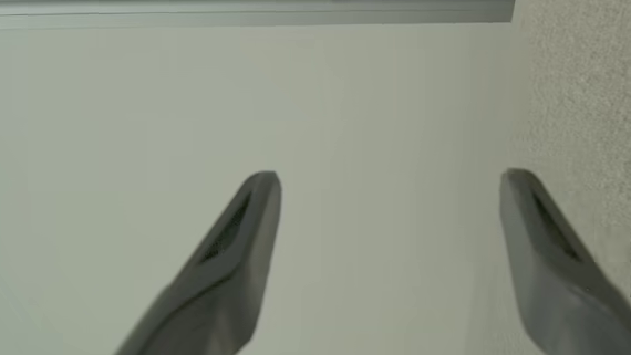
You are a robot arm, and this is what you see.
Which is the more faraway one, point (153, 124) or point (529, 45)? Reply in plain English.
Given point (153, 124) and point (529, 45), the farther one from the lens is point (153, 124).
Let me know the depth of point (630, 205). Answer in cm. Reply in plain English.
The scene depth at point (630, 205) is 20.0 centimetres.
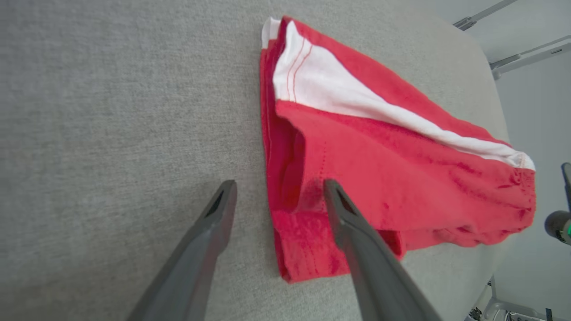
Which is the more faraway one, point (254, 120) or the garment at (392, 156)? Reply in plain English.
Given point (254, 120) and the garment at (392, 156), the farther one from the lens is the garment at (392, 156).
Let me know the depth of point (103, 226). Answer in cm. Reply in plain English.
The scene depth at point (103, 226) is 8.5 centimetres.
